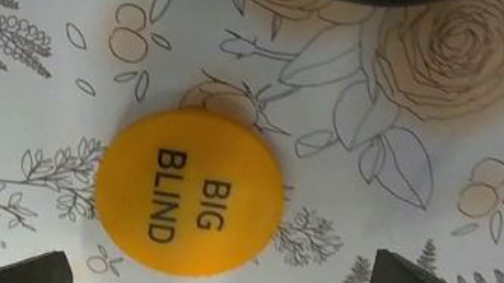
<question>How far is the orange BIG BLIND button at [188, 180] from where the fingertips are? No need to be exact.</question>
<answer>23 millimeters</answer>
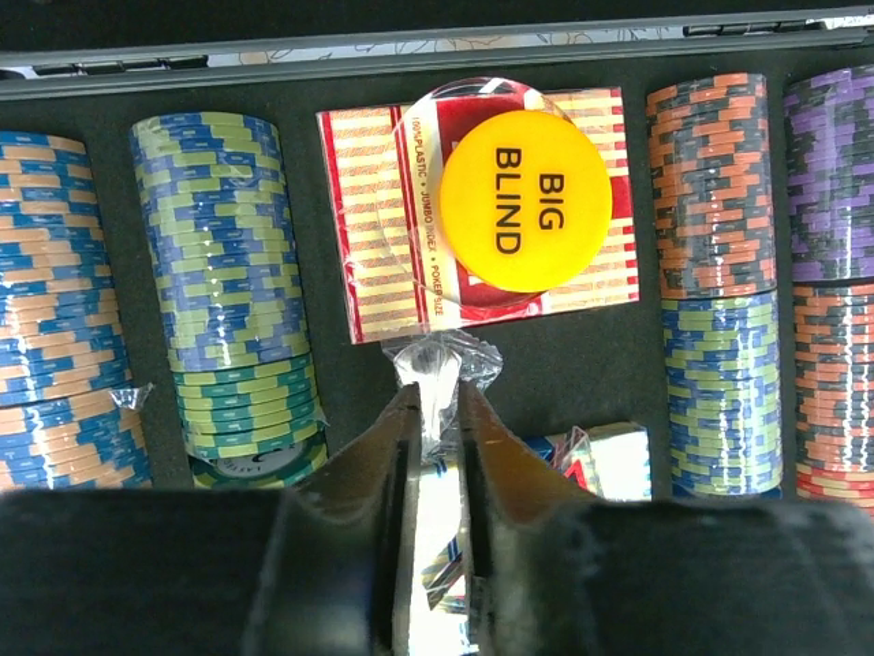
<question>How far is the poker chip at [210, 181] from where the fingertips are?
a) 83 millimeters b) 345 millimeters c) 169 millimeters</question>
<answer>a</answer>
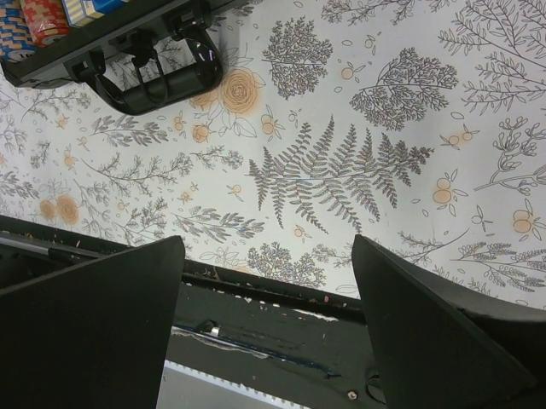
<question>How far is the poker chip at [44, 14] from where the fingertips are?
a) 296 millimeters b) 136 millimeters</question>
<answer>a</answer>
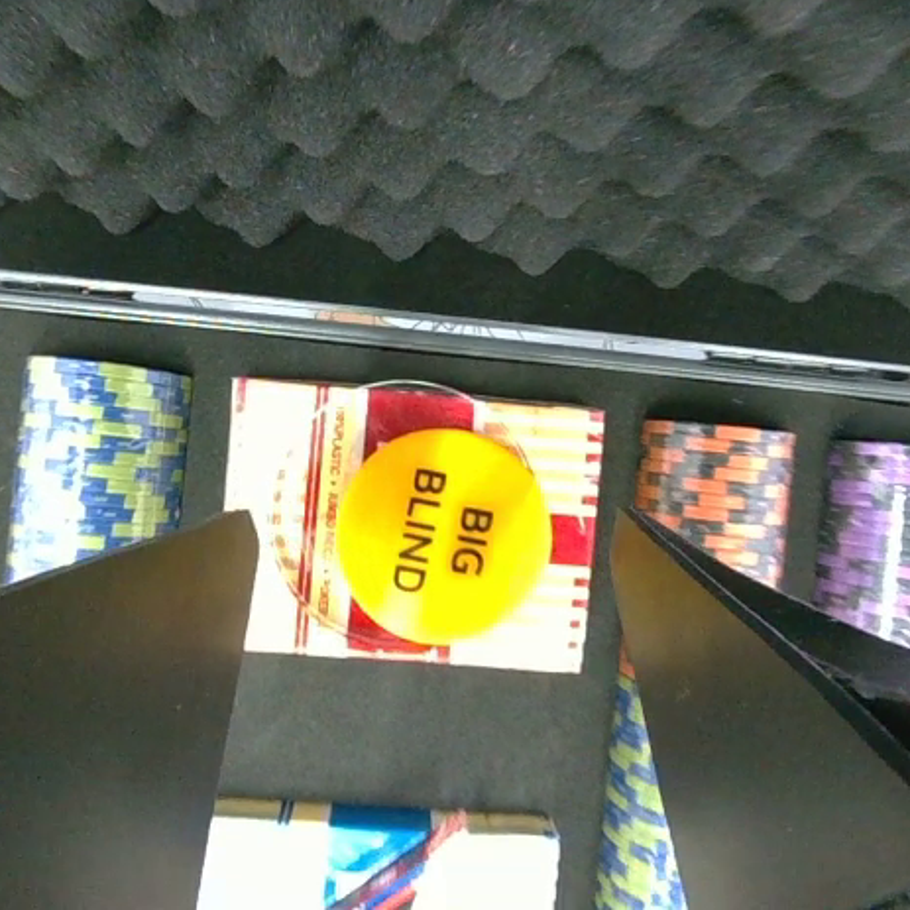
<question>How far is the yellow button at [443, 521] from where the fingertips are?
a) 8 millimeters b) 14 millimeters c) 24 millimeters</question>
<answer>c</answer>
